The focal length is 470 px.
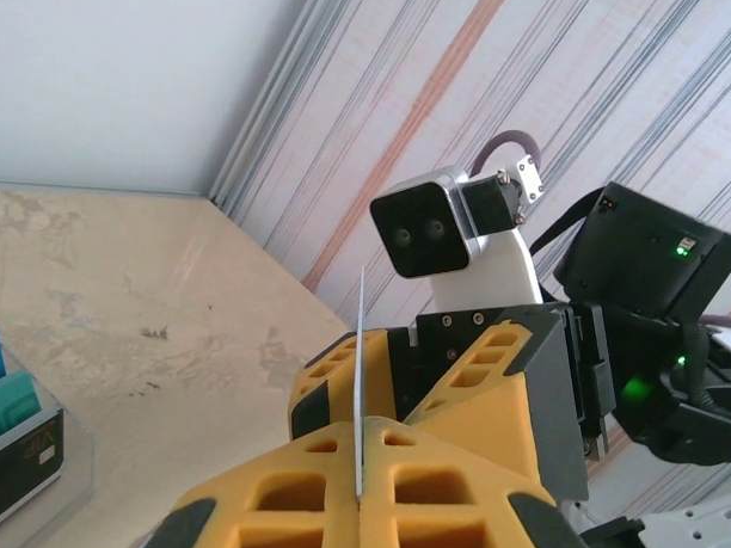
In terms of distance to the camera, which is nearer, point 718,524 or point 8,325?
point 718,524

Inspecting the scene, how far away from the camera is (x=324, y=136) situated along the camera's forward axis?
816 millimetres

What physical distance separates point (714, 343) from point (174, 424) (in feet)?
1.35

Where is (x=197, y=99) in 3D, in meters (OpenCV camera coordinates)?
(-0.292, -0.303, 0.794)

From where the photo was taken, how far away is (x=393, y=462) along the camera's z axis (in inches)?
2.87

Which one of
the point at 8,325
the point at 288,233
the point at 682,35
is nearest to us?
the point at 8,325

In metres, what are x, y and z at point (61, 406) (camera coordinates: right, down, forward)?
(-0.201, 0.087, 0.300)

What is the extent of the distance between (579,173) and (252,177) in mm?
569

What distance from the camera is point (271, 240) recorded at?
0.88 m

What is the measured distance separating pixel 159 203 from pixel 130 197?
47mm

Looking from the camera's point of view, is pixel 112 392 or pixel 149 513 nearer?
pixel 149 513

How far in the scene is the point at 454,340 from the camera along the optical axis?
0.20 m

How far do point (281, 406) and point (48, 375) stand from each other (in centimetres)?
22.4

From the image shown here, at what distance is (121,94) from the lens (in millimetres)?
681

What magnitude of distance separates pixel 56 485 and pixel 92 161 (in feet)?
1.85

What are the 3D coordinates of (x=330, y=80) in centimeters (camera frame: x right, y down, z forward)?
(-6.1, -33.6, 80.1)

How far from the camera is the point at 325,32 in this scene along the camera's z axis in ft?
2.61

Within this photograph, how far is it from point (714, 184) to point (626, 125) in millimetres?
129

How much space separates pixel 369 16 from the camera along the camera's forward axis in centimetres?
75.9

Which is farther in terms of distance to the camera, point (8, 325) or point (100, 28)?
point (100, 28)

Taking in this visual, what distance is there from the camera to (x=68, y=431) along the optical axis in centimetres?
34.6

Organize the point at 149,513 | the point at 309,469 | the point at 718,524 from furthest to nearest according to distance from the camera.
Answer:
1. the point at 718,524
2. the point at 149,513
3. the point at 309,469

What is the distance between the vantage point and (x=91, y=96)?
646mm
